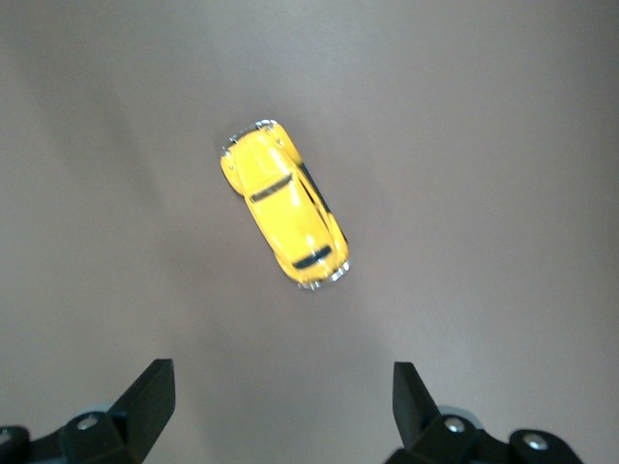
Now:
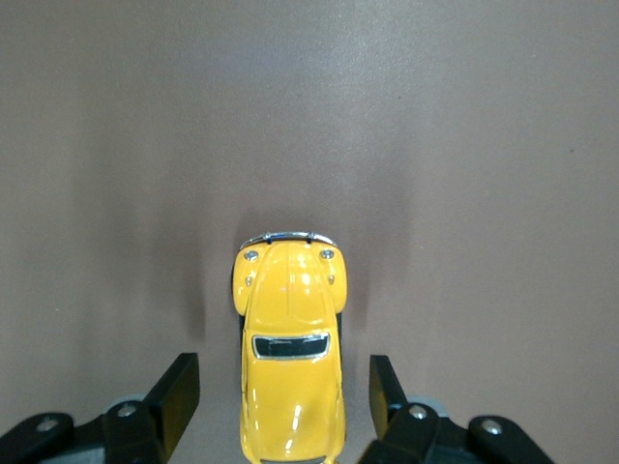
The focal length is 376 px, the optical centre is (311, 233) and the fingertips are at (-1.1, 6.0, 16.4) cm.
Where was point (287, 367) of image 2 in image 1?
[274, 198]
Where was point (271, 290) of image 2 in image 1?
[246, 165]
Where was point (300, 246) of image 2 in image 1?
[253, 133]
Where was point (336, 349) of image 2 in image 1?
[301, 178]
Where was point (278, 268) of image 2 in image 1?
[244, 151]
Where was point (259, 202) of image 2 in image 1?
[219, 123]
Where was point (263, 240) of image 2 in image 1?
[231, 143]
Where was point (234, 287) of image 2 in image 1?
[227, 177]
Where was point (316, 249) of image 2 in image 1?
[262, 130]
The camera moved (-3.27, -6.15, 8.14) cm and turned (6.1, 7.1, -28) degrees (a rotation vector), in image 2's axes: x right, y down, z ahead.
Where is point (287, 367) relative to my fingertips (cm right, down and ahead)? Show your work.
Match in image 1: (274, 198)
Lens distortion: small
Without the rotation = (274, 198) rotated by (-6.1, -7.1, 28) degrees = (240, 212)
Disparity in y = 212 - 367 = -155 px
Pixels from centre = 212 - 233 = -21 px
Depth = (focal length * move down - pixels from centre * move ahead) / disparity = (376 * (-6.15) - (-21) * 8.14) / (-155) = (-2312.4 - (-170.94)) / (-155) = -2141.46 / (-155) = 13.8 cm
Right of the camera = (x - centre x) * depth / focal length = (287 - 311) * 13.8 / 376 = -0.9 cm
Down from the camera = (y - centre y) * depth / focal length = (367 - 233) * 13.8 / 376 = 4.9 cm
Offset = (right, down, depth) - fingertips = (-0.9, 4.9, 13.8) - (-1.1, 6.0, 16.4) = (0.2, -1.1, -2.6) cm
Is that point where the fingertips would close? maybe
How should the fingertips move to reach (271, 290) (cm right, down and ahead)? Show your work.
Match in image 1: (246, 165)
Lens distortion: small
Without the rotation = (246, 165) rotated by (-6.1, -7.1, 28) degrees = (231, 169)
Disparity in y = 169 - 290 = -121 px
Pixels from centre = 169 - 233 = -64 px
Depth = (focal length * move down - pixels from centre * move ahead) / disparity = (376 * (-6.15) - (-64) * 8.14) / (-121) = (-2312.4 - (-520.96)) / (-121) = -1791.44 / (-121) = 14.8 cm
Right of the camera = (x - centre x) * depth / focal length = (271 - 311) * 14.8 / 376 = -1.6 cm
Down from the camera = (y - centre y) * depth / focal length = (290 - 233) * 14.8 / 376 = 2.2 cm
Offset = (right, down, depth) - fingertips = (-1.6, 2.2, 14.8) - (-1.1, 6.0, 16.4) = (-0.5, -3.8, -1.6) cm
Is that point where the fingertips would close? no
